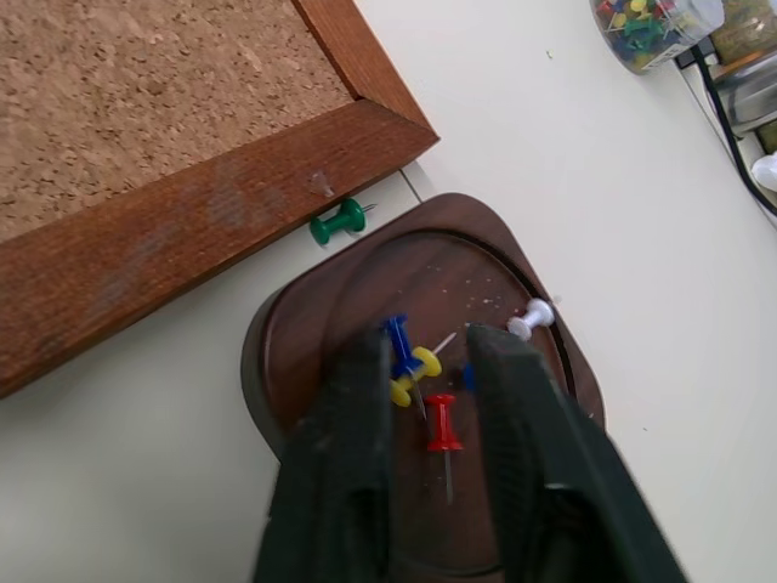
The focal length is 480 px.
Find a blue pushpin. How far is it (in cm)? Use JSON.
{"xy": [406, 363], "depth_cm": 10.8}
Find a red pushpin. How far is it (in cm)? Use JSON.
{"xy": [443, 442], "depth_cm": 11.4}
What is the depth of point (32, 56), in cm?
8.8
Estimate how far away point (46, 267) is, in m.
0.078
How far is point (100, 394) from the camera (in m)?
0.086
